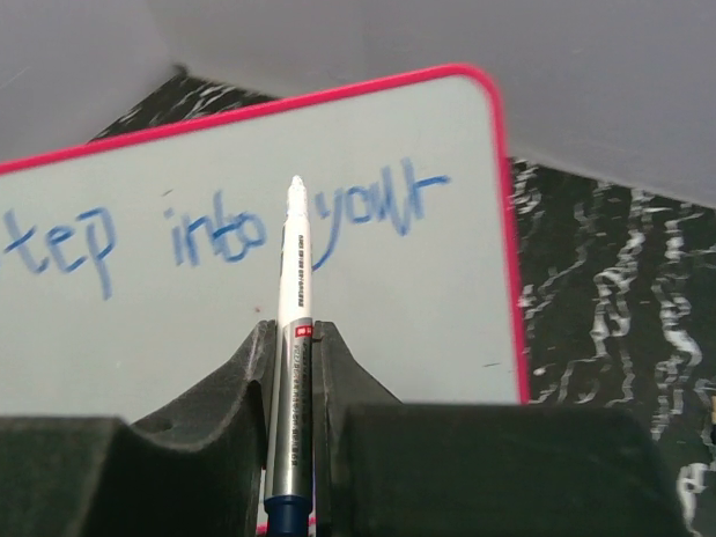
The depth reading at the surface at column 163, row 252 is 28 cm.
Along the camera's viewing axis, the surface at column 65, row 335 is 29 cm out.
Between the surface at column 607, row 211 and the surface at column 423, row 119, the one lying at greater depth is the surface at column 607, row 211.
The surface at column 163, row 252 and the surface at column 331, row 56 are 48 cm apart.
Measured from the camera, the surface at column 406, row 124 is 27 cm away.
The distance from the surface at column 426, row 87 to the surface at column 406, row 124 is 2 cm.
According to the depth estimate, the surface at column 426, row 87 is 27 cm from the camera.
